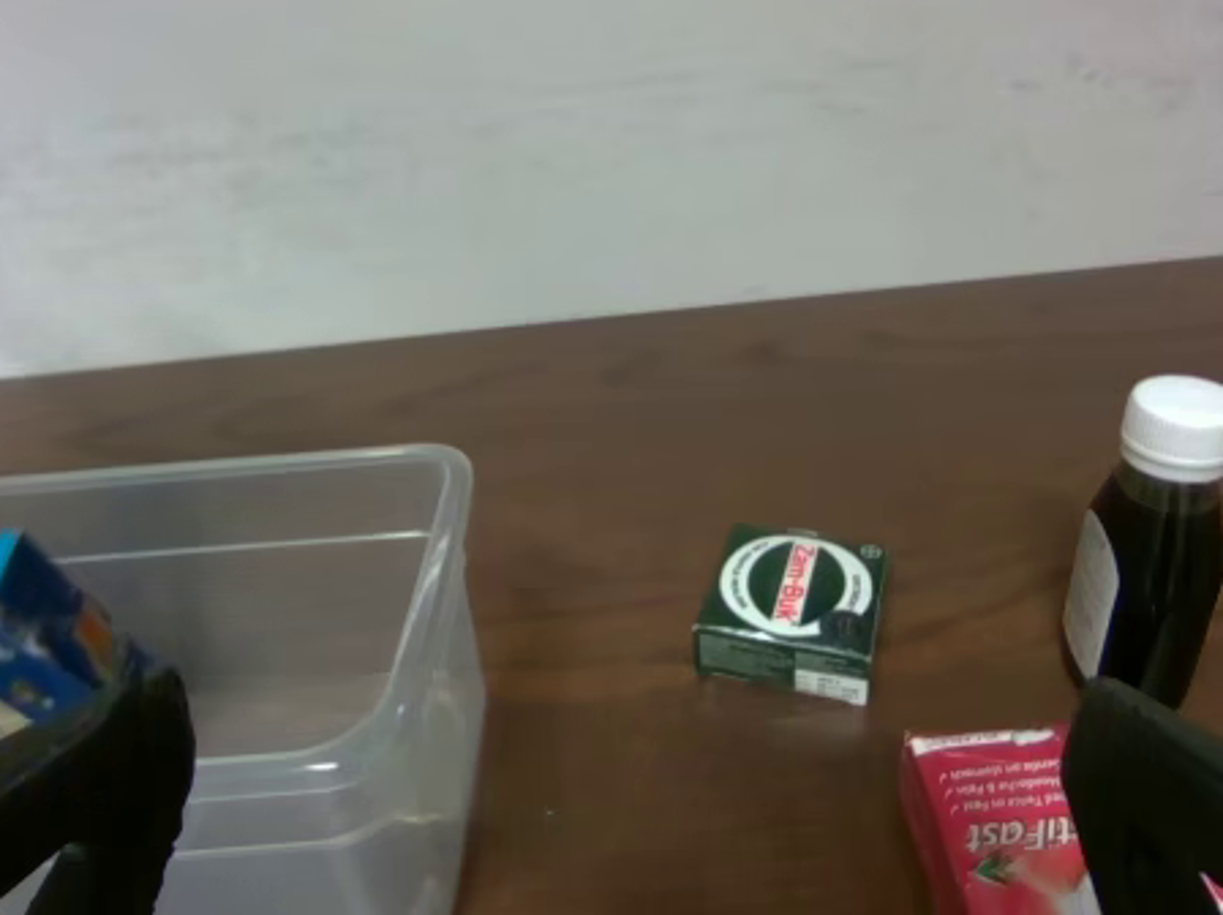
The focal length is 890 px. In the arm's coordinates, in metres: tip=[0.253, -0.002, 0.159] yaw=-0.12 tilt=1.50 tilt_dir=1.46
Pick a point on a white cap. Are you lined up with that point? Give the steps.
White cap: at (1183, 426)
Spot straight below the gripper: below the picture
Error right in the picture ≈ 0.148 m
Error up in the picture ≈ 0.152 m
Picture right, in the arm's axes = (cos(yaw), sin(yaw)) = (cos(-0.12), sin(-0.12)) = (0.993, -0.120)
Picture up, in the arm's axes = (-sin(yaw), cos(yaw)) = (0.120, 0.993)
Move = error right × picture right + error up × picture up = 0.148 × (0.993, -0.120) + 0.152 × (0.120, 0.993) = (0.165, 0.133) m
New position = tip + move = (0.253, -0.002) + (0.165, 0.133) = (0.418, 0.131) m
Length of the move = √(0.165² + 0.133²) = 0.212 m
Lined up (within 0.02 m)? 0.212 ≥ 0.02, so no
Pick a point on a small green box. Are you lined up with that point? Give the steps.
Small green box: at (788, 616)
Spot straight below the gripper: below the picture
Error right in the picture ≈ 0.037 m
Error up in the picture ≈ 0.178 m
Picture right, in the arm's axes = (cos(yaw), sin(yaw)) = (cos(-0.12), sin(-0.12)) = (0.993, -0.120)
Picture up, in the arm's axes = (-sin(yaw), cos(yaw)) = (0.120, 0.993)
Move = error right × picture right + error up × picture up = 0.037 × (0.993, -0.120) + 0.178 × (0.120, 0.993) = (0.058, 0.172) m
New position = tip + move = (0.253, -0.002) + (0.058, 0.172) = (0.311, 0.170) m
Length of the move = √(0.058² + 0.172²) = 0.182 m
Lined up (within 0.02 m)? 0.182 ≥ 0.02, so no
